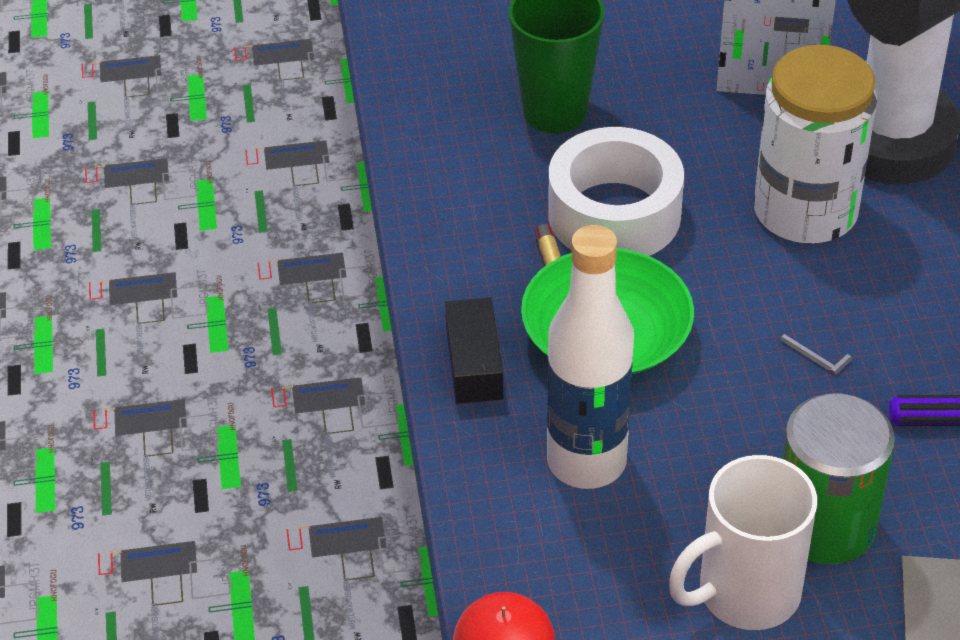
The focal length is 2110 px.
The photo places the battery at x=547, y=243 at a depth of 1.7 meters.
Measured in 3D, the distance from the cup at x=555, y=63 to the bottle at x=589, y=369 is 0.4 meters.
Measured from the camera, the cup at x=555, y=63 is 1.8 meters away.
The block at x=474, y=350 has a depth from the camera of 1.6 meters.
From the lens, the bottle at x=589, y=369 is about 1.5 meters away.
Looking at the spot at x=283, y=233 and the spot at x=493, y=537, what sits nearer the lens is the spot at x=493, y=537.
